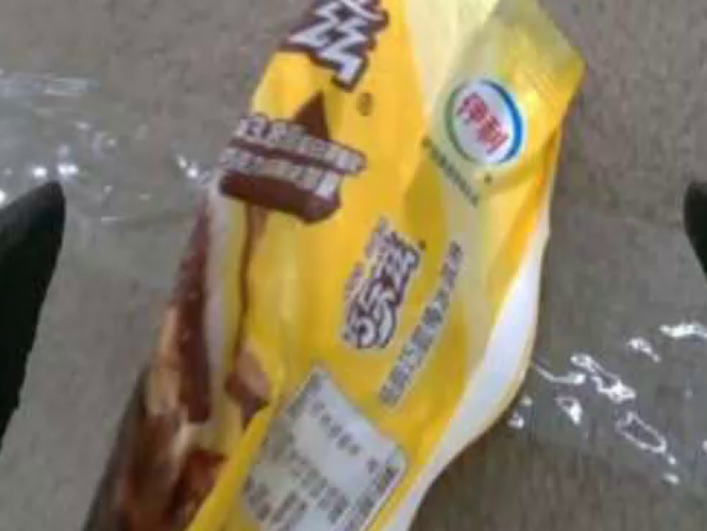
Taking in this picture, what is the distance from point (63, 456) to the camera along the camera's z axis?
18.1 cm

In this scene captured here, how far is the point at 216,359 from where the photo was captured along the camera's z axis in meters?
0.145

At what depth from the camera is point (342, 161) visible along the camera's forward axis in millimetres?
154

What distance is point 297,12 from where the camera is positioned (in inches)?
7.95

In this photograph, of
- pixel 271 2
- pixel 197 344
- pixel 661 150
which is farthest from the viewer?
pixel 271 2

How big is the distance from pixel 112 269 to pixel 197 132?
0.036m

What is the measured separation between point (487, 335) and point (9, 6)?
17.4cm

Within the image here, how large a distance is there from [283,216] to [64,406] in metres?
0.077

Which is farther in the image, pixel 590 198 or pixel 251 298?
pixel 590 198

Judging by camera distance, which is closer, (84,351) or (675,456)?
(675,456)

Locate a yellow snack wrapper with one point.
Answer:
(338, 327)

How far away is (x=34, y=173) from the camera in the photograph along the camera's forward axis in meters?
0.201

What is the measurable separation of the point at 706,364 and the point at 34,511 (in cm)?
16.1

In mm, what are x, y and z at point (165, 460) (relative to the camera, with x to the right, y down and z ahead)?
(-37, 29, 140)

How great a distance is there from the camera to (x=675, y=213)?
17.1 cm

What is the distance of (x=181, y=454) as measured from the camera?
0.140 metres

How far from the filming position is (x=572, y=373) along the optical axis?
167 millimetres

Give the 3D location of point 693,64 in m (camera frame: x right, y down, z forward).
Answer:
(0.084, -0.038, 0.179)
